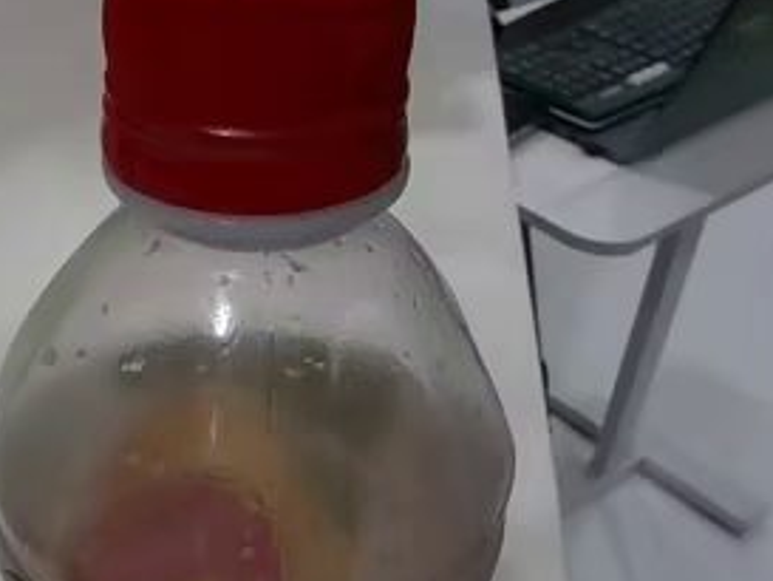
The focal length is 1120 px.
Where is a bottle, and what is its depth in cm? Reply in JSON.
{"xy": [247, 505], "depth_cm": 11.8}
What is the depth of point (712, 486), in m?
1.599
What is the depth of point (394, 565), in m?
0.123
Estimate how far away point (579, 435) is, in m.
1.662
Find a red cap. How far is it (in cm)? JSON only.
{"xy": [239, 58], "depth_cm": 9.8}
